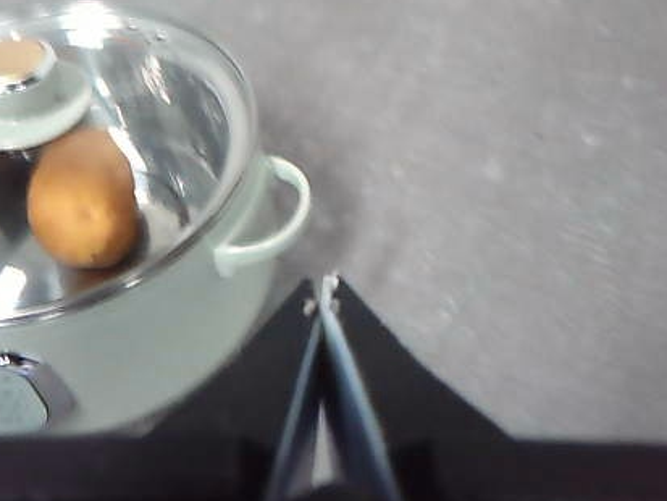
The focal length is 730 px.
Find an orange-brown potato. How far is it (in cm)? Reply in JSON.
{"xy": [86, 194], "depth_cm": 42.8}
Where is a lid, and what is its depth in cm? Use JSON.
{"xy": [167, 94], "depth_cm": 47.2}
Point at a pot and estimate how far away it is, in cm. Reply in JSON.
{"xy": [141, 336], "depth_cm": 36.5}
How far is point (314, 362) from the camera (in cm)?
10.7
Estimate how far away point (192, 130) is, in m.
0.474
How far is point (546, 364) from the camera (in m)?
0.455
